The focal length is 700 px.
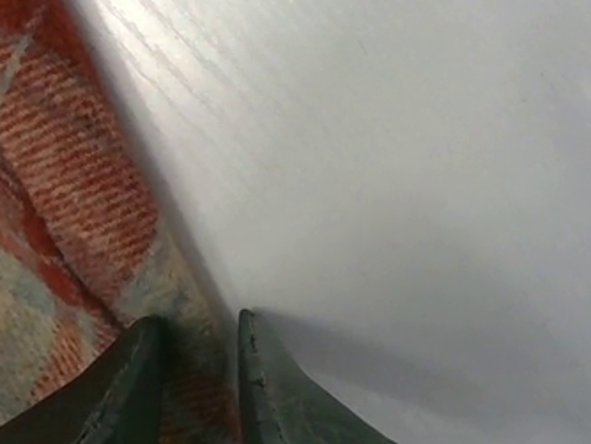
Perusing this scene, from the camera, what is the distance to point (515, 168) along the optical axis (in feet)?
0.428

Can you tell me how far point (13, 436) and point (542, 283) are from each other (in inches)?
3.91

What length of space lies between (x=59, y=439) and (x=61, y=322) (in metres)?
0.079

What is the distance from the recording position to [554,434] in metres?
0.148

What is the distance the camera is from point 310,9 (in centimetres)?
12.8

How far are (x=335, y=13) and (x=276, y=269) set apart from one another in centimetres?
5.4

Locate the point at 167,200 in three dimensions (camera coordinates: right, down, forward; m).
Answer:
(-0.028, -0.005, 0.150)

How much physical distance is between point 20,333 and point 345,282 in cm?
7.6

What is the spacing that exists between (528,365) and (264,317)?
0.055 m

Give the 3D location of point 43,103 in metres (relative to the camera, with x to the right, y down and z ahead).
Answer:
(-0.052, -0.025, 0.141)

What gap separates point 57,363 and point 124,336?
0.119 feet

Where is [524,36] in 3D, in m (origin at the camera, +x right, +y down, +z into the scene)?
(0.038, -0.031, 0.122)

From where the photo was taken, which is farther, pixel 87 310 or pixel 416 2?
pixel 87 310

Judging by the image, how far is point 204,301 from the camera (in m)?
0.151

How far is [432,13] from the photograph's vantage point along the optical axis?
4.88 inches

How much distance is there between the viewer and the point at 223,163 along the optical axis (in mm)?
143

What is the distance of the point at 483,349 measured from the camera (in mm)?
145

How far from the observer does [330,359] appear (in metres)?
0.154

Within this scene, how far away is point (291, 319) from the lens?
0.502ft
